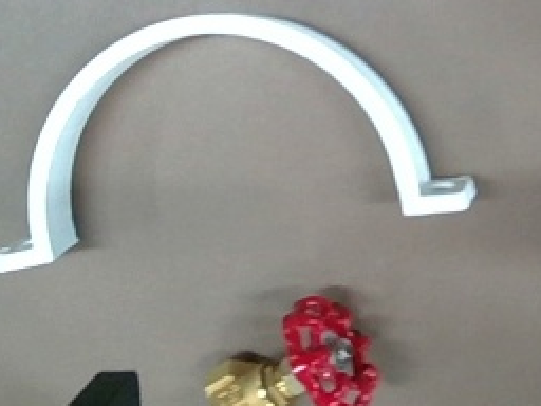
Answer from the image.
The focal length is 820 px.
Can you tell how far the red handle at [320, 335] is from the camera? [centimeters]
about 33.6 centimeters
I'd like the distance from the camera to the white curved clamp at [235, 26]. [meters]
about 0.326 meters
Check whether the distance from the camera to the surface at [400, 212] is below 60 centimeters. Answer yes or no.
yes
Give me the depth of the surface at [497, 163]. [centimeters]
about 33.4 centimeters
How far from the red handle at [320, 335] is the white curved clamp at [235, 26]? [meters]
about 0.127 meters
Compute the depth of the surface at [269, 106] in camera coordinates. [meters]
about 0.350 meters
